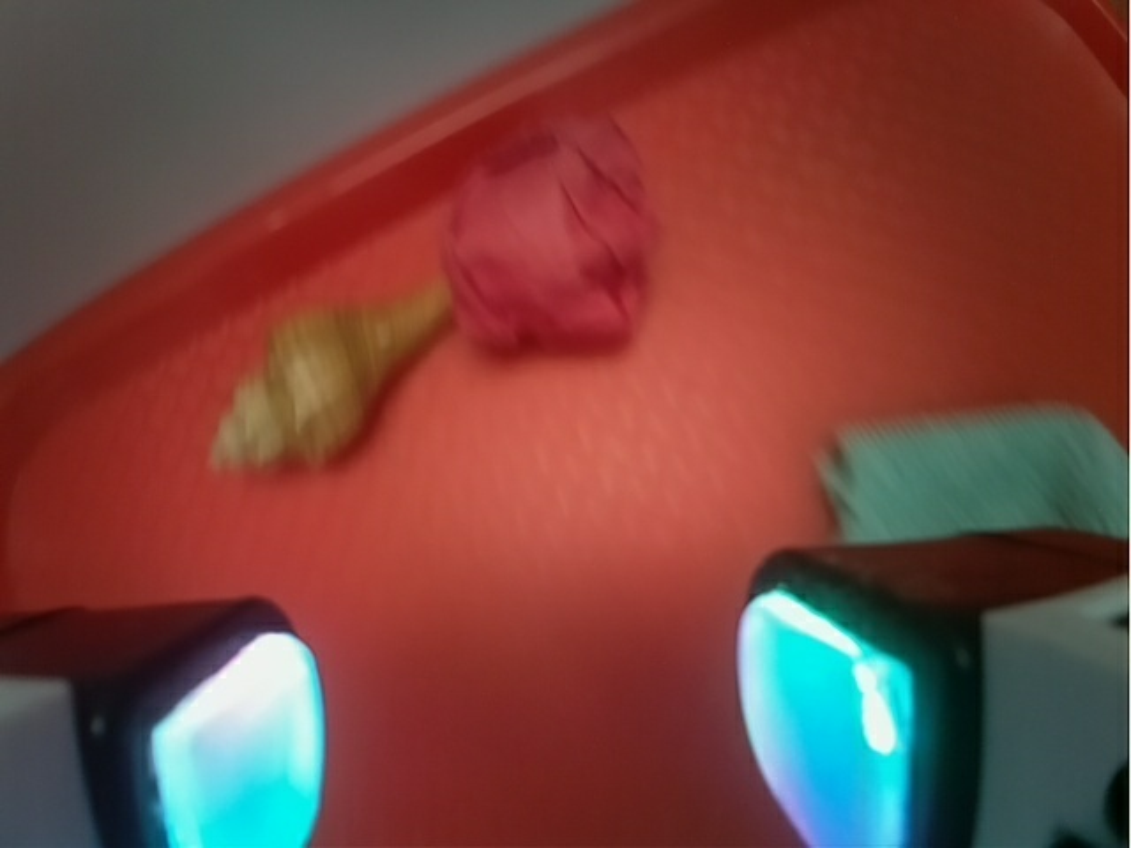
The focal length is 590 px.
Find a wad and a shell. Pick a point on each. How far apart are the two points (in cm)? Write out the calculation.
Wad: pixel (543, 239), depth ≈ 11.9 cm
Shell: pixel (317, 389), depth ≈ 13.2 cm
Offset across the image ≈ 5.9 cm
Depth offset = 13.2 − 11.9 = 1.3 cm
Total distance = √(offset across the image² + depth offset²) = √(5.9² + 1.3²) = 6.0 cm
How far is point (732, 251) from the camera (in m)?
0.147
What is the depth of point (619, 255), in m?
0.121
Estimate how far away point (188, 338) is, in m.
0.164
